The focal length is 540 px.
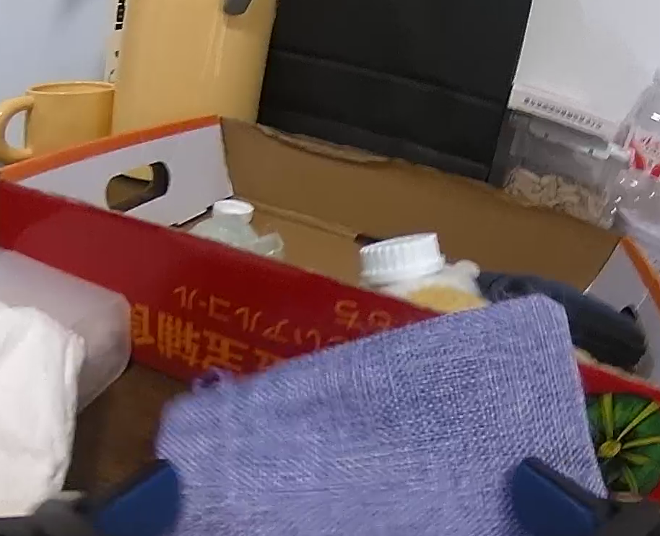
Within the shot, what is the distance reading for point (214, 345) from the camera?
0.664ft

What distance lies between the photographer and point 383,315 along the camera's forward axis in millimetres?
172

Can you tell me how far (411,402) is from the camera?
142 millimetres

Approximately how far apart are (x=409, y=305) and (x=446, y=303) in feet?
0.155

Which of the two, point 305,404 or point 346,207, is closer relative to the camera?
point 305,404

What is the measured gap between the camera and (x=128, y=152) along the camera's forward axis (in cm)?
31.4

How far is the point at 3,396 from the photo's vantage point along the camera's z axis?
0.445 ft

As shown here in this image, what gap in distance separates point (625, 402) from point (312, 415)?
0.340 feet

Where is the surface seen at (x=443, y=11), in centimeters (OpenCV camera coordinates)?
(10.5, -24.9, 46.7)

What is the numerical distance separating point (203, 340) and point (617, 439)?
0.518ft

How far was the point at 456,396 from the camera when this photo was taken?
0.455ft

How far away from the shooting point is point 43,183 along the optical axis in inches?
9.75

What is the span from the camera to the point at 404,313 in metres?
0.167

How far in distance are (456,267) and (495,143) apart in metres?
0.269

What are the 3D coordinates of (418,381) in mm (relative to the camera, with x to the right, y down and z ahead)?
(24, 31, 143)

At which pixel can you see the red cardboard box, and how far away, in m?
(218, 309), 0.195 m

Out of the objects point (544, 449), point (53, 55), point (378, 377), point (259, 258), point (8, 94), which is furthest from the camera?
point (8, 94)

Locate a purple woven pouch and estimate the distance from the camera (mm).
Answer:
[384, 395], 144 mm

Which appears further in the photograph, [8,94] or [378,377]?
[8,94]
